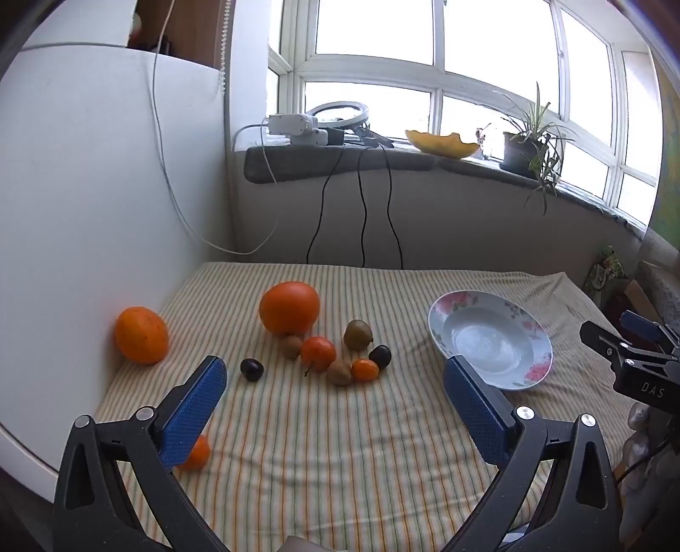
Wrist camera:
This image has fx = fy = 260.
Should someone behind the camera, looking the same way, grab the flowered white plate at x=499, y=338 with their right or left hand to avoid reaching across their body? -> right
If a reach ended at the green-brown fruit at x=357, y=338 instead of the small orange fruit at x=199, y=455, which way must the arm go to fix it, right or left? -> left
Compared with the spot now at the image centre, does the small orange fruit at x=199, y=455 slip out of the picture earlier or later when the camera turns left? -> later
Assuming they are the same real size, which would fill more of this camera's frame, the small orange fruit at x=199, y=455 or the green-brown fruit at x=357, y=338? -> the small orange fruit
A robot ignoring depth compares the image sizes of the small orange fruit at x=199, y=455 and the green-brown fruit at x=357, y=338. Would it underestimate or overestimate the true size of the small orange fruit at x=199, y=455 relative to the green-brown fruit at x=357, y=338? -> overestimate
